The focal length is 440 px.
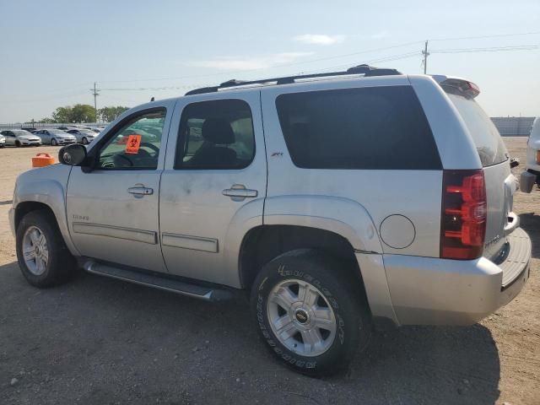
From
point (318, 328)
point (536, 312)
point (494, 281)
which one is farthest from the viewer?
point (536, 312)

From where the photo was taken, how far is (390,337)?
11.5ft

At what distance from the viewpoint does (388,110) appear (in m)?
2.71

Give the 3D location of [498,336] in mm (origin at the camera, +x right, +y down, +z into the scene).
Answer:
(1771, 1038, 3447)

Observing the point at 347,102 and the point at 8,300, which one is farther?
the point at 8,300

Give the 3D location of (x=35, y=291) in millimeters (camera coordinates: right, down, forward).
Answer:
(-2409, 916, 4570)

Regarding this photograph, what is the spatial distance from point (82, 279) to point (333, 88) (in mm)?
3562

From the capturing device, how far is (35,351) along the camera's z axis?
3.39m

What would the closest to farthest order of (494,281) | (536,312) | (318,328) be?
(494,281) → (318,328) → (536,312)

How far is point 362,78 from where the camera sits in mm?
2867

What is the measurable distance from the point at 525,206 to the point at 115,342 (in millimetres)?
7730

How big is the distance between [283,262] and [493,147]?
1629 millimetres

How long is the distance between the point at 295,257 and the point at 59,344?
2051mm

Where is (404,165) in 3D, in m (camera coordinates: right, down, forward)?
(0.78, -0.21, 2.58)

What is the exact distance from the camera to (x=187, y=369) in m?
3.10

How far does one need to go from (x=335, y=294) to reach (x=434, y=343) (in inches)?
45.7

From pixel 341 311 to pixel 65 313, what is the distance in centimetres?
267

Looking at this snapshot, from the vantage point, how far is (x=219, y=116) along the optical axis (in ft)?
11.4

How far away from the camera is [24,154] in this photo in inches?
1062

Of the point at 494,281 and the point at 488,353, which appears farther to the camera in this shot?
the point at 488,353

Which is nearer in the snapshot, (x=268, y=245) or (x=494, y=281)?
(x=494, y=281)

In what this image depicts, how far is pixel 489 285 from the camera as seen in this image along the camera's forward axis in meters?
2.44

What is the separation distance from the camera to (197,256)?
3.43 m
